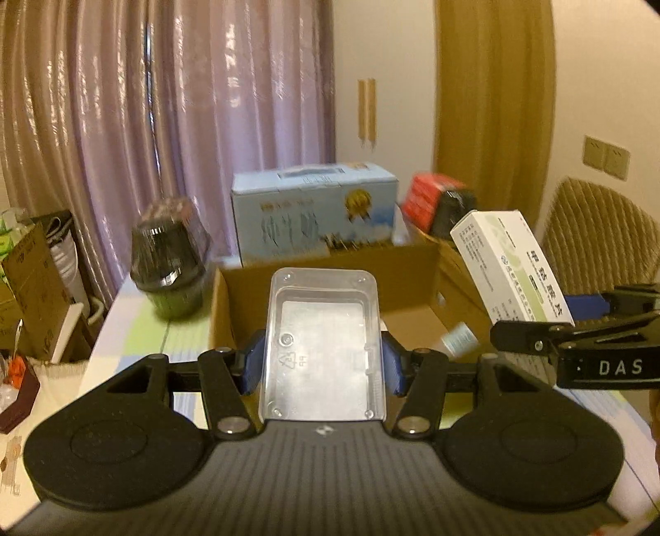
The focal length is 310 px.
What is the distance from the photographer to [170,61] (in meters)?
0.969

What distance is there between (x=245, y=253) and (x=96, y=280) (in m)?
1.320

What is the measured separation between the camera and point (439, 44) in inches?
21.25

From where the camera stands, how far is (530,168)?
782mm

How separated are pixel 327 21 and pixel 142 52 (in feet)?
2.701

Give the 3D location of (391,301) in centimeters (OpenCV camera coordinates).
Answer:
(10.2, 5.8, 47.0)

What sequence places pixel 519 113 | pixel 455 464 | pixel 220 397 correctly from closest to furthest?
pixel 455 464 → pixel 220 397 → pixel 519 113

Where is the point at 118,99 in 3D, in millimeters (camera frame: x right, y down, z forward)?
(-881, -700, 953)

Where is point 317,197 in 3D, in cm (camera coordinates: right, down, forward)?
(-1.2, -10.0, 46.1)

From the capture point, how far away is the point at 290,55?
1120 mm

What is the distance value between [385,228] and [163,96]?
1.127 m

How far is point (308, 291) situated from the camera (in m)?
0.139

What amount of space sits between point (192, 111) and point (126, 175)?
415 millimetres

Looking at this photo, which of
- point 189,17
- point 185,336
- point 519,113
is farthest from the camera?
point 189,17

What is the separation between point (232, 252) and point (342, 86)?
0.922 meters

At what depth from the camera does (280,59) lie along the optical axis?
1120 millimetres

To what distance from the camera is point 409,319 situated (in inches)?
18.44

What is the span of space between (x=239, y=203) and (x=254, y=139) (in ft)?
3.085

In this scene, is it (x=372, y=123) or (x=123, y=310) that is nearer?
(x=123, y=310)

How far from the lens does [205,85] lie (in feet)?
3.584

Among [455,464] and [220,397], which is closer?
[455,464]

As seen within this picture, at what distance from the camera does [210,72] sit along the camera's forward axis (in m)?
1.080
